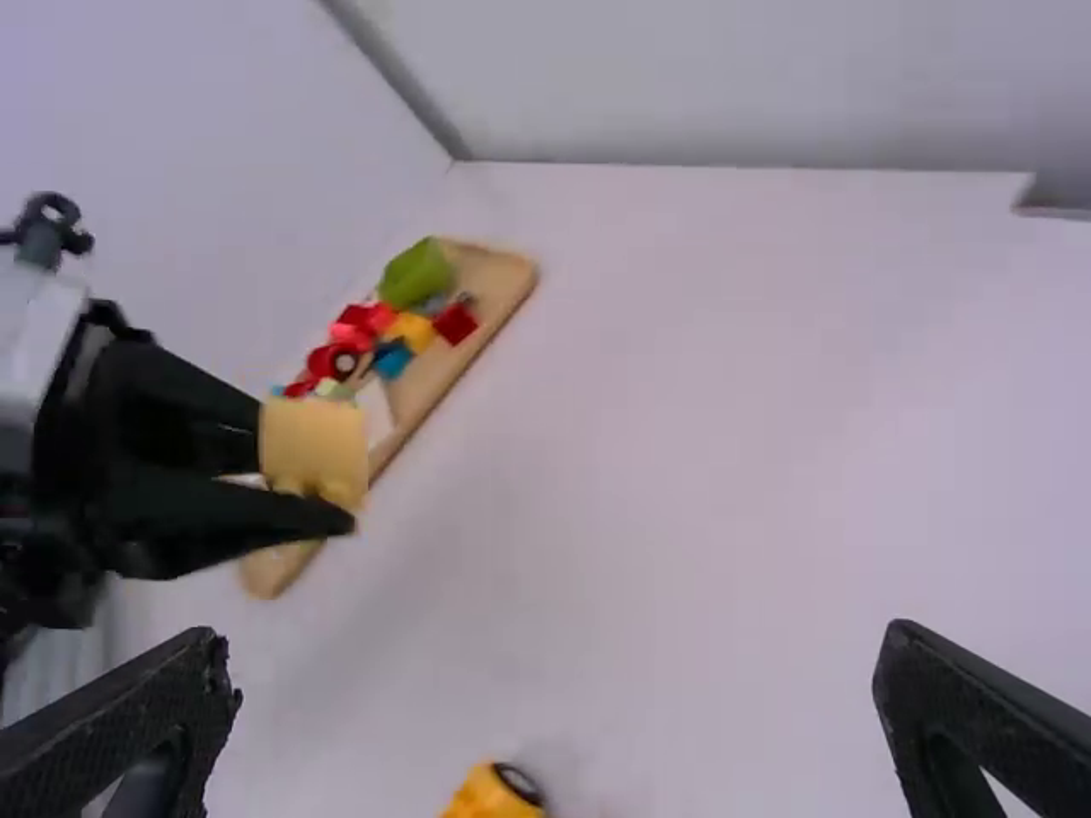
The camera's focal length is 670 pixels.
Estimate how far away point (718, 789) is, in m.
0.271
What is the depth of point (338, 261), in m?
0.867
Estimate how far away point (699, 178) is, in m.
0.542
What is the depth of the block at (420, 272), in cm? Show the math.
Actual size ~ 7.6 cm
Edge pixels: (380, 297), (446, 258)
Size in the image = sqrt((446 - 380)**2 + (297 - 258)**2) = 77 px
Depth = focal length * actual size / size in the image = 670 * 7.6 / 77 = 66.1 cm
